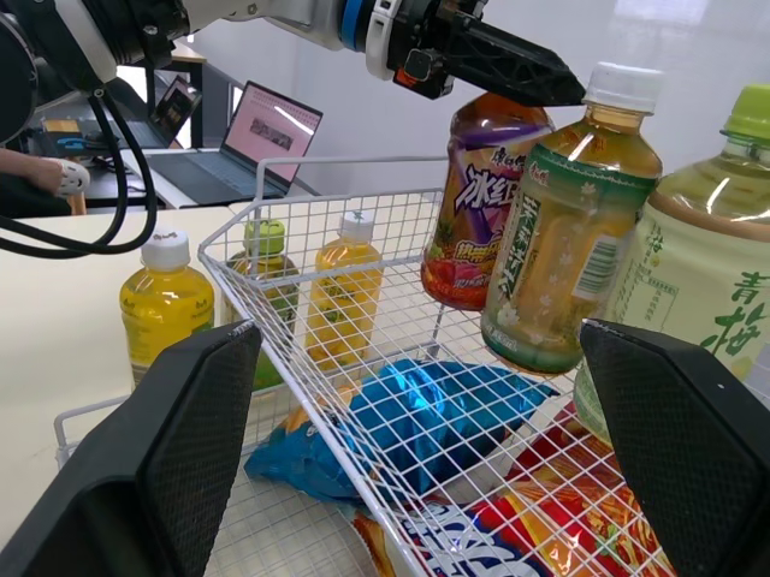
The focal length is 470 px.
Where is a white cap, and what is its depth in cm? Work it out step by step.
Position in the image: (621, 87)
Edge pixels: (590, 81), (658, 92)
Size in the image = √((658 - 590)² + (92 - 81)²) = 69 px
Actual size ≈ 2.7 cm
Distance from the camera = focal length × actual size / size in the image = 470 × 2.7 / 69 = 18.4 cm
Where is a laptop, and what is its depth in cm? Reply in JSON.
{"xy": [271, 126], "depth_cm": 117.9}
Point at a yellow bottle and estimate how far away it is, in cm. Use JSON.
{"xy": [166, 297], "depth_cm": 33.5}
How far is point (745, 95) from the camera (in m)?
0.165
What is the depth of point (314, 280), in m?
0.397
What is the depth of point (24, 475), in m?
0.341
